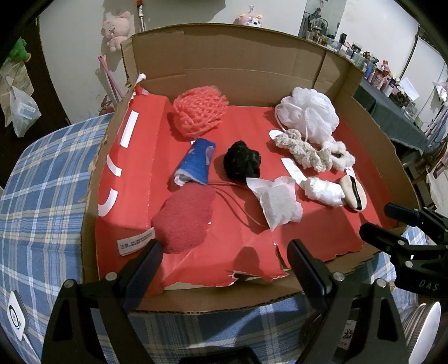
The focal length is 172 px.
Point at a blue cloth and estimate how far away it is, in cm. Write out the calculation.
Position in the image: (197, 162)
Edges: (181, 160), (209, 166)
Apparent size = √((209 - 181)² + (166 - 160)²) = 29 px
Real size ≈ 2.8 cm
Depth = focal length · real size / apparent size = 172 · 2.8 / 29 = 16.6 cm
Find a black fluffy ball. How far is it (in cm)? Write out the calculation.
Position in the image: (242, 159)
Edges: (226, 152), (259, 177)
Apparent size = √((259 - 226)² + (177 - 152)²) = 41 px
Real size ≈ 4.2 cm
Depth = focal length · real size / apparent size = 172 · 4.2 / 41 = 17.6 cm
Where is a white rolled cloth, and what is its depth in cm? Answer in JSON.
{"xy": [325, 191], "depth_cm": 16.9}
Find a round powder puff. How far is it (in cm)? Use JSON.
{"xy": [352, 191], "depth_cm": 17.8}
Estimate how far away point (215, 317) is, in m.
0.120
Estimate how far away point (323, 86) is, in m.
0.223
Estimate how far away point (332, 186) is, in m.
0.170
